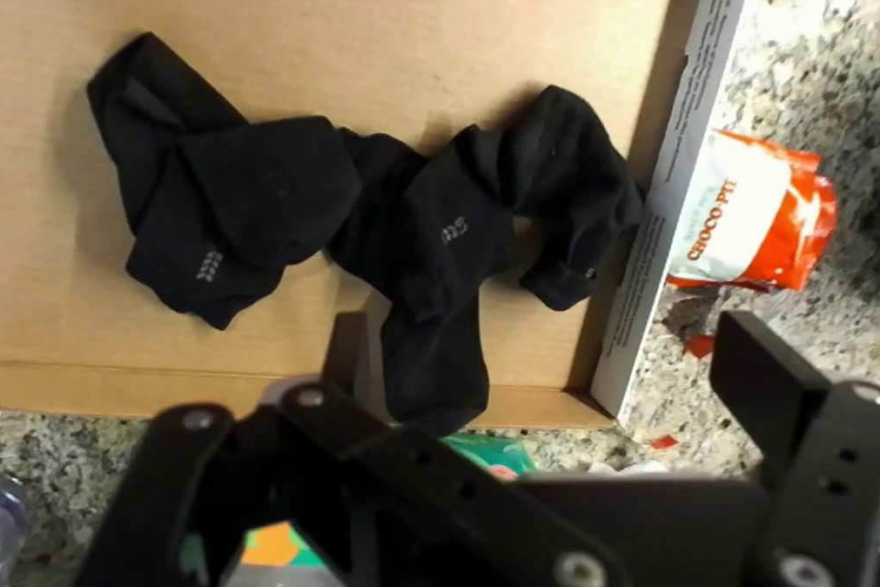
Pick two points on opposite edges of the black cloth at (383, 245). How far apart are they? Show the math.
Actual span ~ 26.4 cm
Endpoints: (125, 212), (595, 273)
Span in pixels = sqrt((595 - 125)**2 + (273 - 212)**2) = 474 px
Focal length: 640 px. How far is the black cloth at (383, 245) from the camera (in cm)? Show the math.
Depth = focal length * actual span / span in pixels = 640 * 26.4 / 474 = 35.6 cm
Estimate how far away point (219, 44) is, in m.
0.33
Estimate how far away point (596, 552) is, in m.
0.07
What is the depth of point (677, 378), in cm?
47.4
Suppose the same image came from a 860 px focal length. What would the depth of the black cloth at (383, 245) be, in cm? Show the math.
Depth = focal length * actual span / span in pixels = 860 * 26.4 / 474 = 47.9 cm
